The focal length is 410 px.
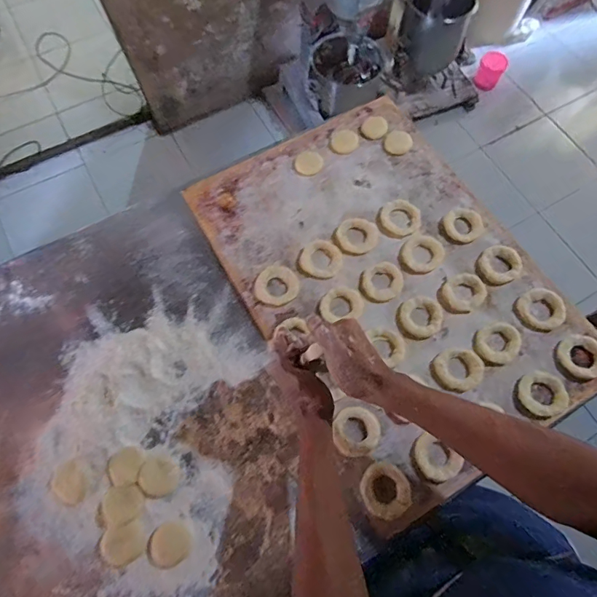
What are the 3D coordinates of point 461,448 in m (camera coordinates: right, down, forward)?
(0.170, 0.156, 0.415)

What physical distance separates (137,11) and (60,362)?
142.0 centimetres

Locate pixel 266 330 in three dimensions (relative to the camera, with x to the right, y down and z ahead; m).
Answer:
(-0.046, 0.047, 0.605)

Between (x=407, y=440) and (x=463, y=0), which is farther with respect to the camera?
(x=463, y=0)

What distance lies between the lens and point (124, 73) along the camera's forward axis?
191.4 centimetres

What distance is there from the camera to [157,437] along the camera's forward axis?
558 mm

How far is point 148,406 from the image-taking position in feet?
1.87

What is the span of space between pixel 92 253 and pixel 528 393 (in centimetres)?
68.5

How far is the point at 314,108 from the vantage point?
158.1cm

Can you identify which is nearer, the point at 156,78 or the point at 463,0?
the point at 463,0

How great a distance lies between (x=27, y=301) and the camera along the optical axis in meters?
0.64

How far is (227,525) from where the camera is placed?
0.52 meters

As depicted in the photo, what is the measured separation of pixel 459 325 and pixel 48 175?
6.155ft

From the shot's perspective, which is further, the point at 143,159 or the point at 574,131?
the point at 574,131

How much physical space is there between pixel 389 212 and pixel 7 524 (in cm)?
68.2

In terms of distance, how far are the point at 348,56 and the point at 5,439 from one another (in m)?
1.68

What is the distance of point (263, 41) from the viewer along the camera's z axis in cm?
170.3

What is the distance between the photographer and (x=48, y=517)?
20.88 inches

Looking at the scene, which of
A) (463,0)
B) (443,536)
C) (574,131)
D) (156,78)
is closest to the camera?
(443,536)

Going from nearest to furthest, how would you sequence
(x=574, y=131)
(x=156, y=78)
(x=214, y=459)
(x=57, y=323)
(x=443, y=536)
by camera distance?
(x=443, y=536)
(x=214, y=459)
(x=57, y=323)
(x=156, y=78)
(x=574, y=131)

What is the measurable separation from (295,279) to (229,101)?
5.081ft

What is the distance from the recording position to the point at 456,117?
1795 millimetres

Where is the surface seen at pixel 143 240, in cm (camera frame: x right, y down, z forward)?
(-25.1, -9.3, 67.1)
